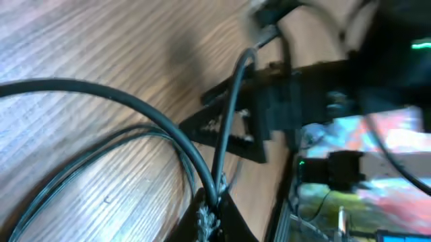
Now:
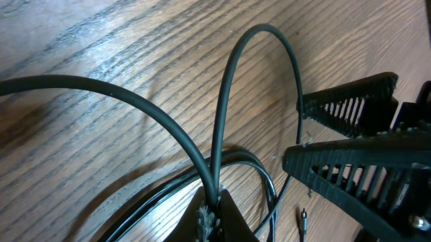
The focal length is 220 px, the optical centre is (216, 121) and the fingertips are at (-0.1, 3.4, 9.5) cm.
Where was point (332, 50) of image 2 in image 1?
[212, 36]
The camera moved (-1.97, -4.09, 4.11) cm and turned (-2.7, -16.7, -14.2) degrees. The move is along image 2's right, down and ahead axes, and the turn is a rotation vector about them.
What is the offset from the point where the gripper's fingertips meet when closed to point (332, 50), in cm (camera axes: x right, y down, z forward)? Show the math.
Same point in image 1: (212, 36)
Lens distortion: small
With the camera's turn undone = (212, 36) rotated by (2.7, 16.7, 14.2) degrees = (302, 29)
Shift in x = 302 − 332 = -30 px
Pixels from centre = 302 − 216 = 86 px
Depth = (focal length × move right − pixels from centre × move ahead) / shift = (220 × (-1.97) − 86 × 4.11) / (-30) = (-433.4 − 353.46) / (-30) = -786.86 / (-30) = 26.2 cm
Right of the camera ≈ 14.0 cm
Down from the camera ≈ -8.6 cm
From the fingertips = (right, down, depth) − fingertips = (14.0, -8.6, 26.2) − (-0.1, 3.4, 9.5) = (14.1, -12.0, 16.7) cm
Is that point where the fingertips would close? no
